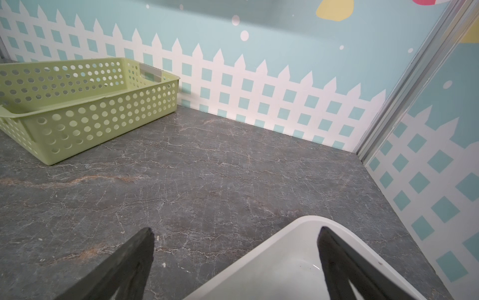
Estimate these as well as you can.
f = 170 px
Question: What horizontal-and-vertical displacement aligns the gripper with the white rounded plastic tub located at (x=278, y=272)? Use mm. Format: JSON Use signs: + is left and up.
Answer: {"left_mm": -52, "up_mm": -125}

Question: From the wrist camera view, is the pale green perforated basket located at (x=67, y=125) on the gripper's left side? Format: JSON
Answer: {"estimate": true}

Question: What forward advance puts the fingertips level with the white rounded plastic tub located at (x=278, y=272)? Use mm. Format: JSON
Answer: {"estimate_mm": 49}

